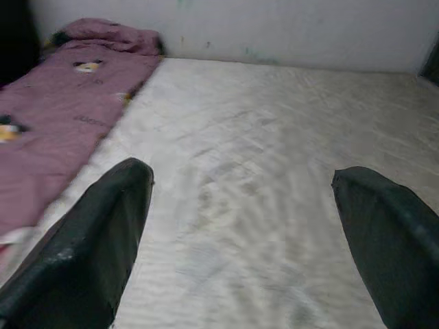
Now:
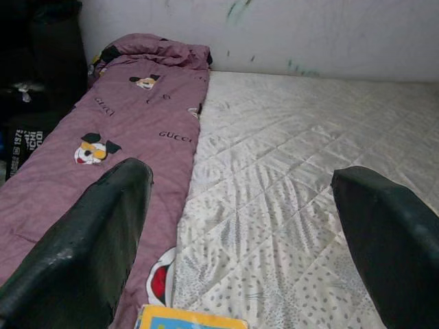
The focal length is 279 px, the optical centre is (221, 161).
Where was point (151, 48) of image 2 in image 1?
[100, 33]
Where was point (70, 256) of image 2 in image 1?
on the gripper
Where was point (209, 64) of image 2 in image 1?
[161, 50]
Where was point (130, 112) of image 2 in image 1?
[56, 95]
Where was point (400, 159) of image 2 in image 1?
[320, 149]
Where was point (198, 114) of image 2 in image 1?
[128, 99]
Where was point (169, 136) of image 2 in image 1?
[82, 119]
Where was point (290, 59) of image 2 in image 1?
[247, 47]
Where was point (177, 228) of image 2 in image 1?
[46, 209]
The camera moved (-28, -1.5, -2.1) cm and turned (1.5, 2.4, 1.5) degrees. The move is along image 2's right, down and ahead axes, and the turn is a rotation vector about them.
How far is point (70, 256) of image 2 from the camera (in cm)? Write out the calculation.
Match in image 1: it moves with the camera, so can't triangulate
Depth ≈ 5.4 cm
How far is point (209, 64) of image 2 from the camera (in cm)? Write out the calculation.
Match in image 1: (161, 50)
Lens distortion: small
Without the rotation = (161, 50) rotated by (-1.5, -2.4, -1.5) degrees = (147, 59)
Disparity in x = 147 - 209 = -62 px
Pixels from centre = 147 - 221 = -74 px
Depth = (focal length × move right - pixels from centre × move ahead) / disparity = (279 × (-28) - (-74) × (-2.1)) / (-62) = (-7812 - 155.4) / (-62) = -7967.4 / (-62) = 128.5 cm
